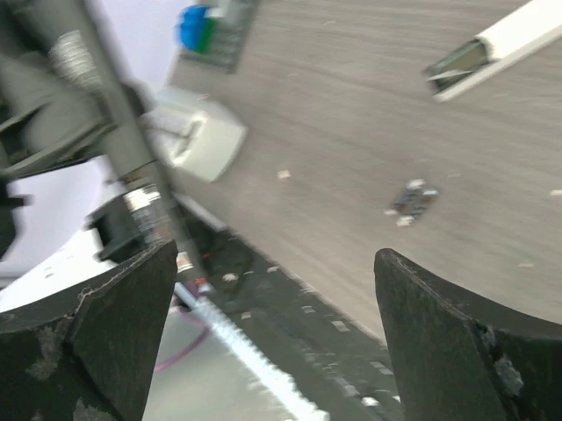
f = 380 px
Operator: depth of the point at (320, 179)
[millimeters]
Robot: Roughly 433 mm
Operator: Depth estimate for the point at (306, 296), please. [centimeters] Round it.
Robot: Roughly 43 cm
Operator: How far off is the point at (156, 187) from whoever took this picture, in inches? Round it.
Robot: Roughly 7 in
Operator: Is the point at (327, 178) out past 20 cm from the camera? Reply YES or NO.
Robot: YES
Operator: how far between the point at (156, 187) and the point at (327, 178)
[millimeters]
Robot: Roughly 277 mm
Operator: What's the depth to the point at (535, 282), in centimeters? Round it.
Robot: Roughly 30 cm
